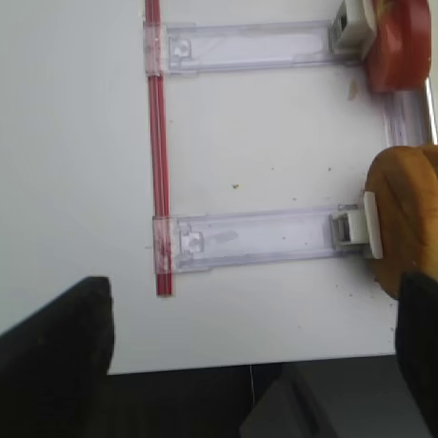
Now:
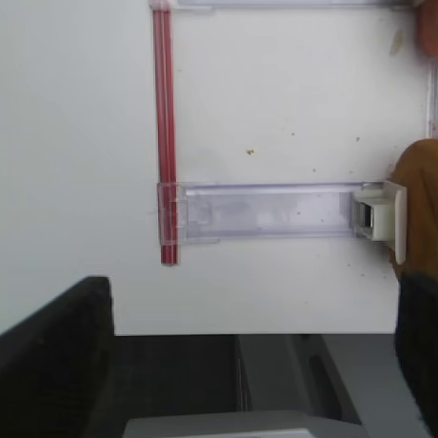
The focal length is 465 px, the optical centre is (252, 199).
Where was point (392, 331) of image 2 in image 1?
[389, 351]
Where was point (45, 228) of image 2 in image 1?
[47, 267]
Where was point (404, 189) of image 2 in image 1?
[372, 193]
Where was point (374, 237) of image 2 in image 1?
[352, 241]
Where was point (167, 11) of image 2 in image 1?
[160, 77]
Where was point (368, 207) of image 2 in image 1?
[345, 218]
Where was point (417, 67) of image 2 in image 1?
[372, 107]
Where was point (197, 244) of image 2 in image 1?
[191, 272]
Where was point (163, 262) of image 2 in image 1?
[158, 294]
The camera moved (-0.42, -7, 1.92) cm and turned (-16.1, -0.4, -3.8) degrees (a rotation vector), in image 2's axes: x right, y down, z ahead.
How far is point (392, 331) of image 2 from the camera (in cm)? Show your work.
In image 1: (389, 351)
Lens distortion: small
Corrected for the turn = (389, 351) rotated by (16.1, 0.4, 3.8) degrees = (380, 224)
Disparity in y = 224 - 331 = -107 px
Pixels from centre = 224 - 199 = 25 px
Depth = (focal length * move down - pixels from centre * move ahead) / disparity = (465 * (-7) - 25 * 1.92) / (-107) = (-3255 - 48) / (-107) = -3303 / (-107) = 30.9 cm
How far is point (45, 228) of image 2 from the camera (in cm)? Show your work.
In image 1: (47, 267)
Lens distortion: small
Corrected for the turn = (47, 267) rotated by (16.1, 0.4, 3.8) degrees = (51, 122)
Disparity in y = 122 - 228 = -106 px
Pixels from centre = 122 - 199 = -77 px
Depth = (focal length * move down - pixels from centre * move ahead) / disparity = (465 * (-7) - (-77) * 1.92) / (-106) = (-3255 - (-147.84)) / (-106) = -3107.16 / (-106) = 29.3 cm
